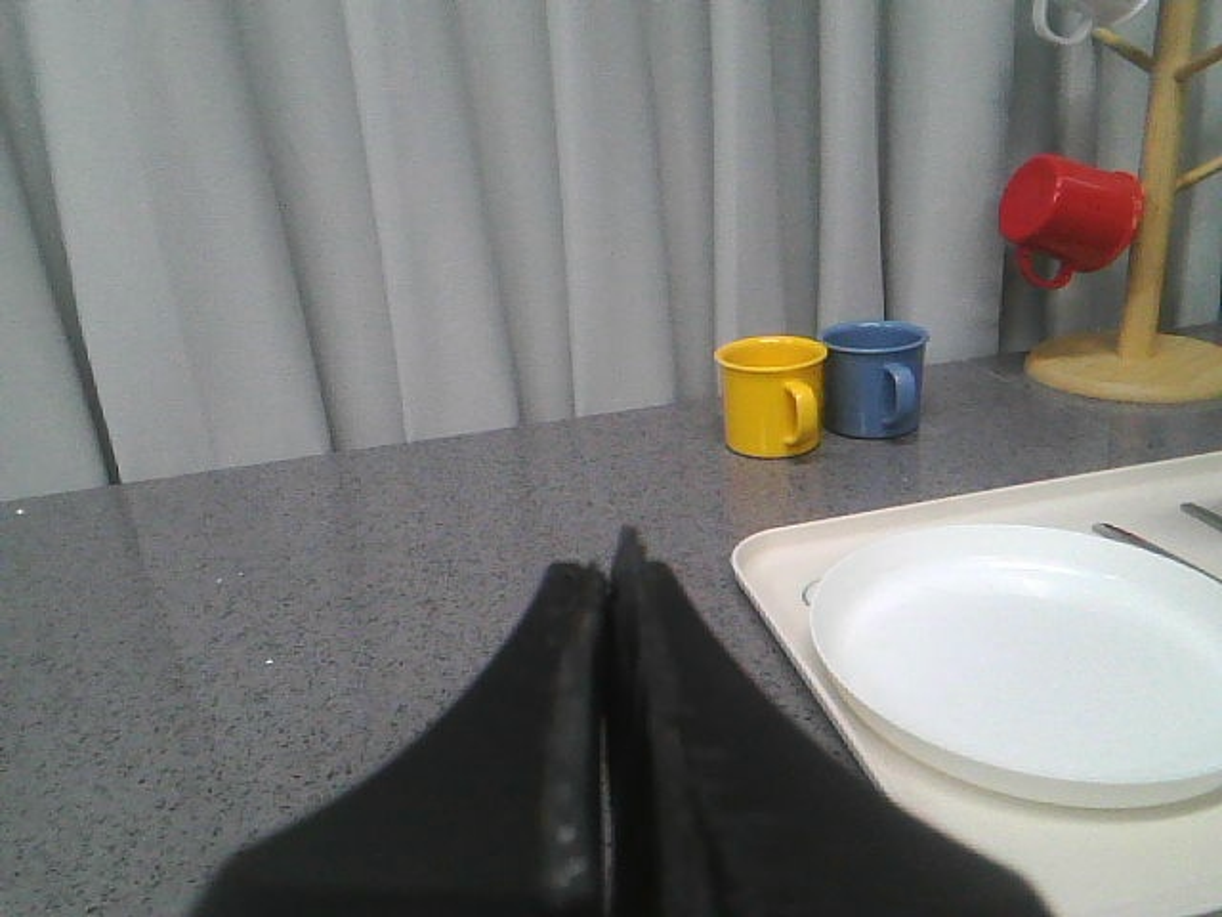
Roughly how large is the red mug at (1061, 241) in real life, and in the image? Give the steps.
Real size ≈ 9.7 cm
Edge pixels: (1050, 288), (1082, 162)
Size in the image = sqrt((1082 - 1050)^2 + (288 - 162)^2) = 130 px
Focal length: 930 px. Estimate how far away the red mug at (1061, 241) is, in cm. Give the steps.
Distance = focal length * real size / size in the image = 930 * 9.7 / 130 = 69.4 cm
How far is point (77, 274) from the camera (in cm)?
65.2
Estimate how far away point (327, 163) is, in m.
0.679
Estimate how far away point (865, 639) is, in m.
0.441
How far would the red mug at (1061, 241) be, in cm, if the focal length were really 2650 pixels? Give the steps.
Distance = focal length * real size / size in the image = 2650 * 9.7 / 130 = 197.7 cm
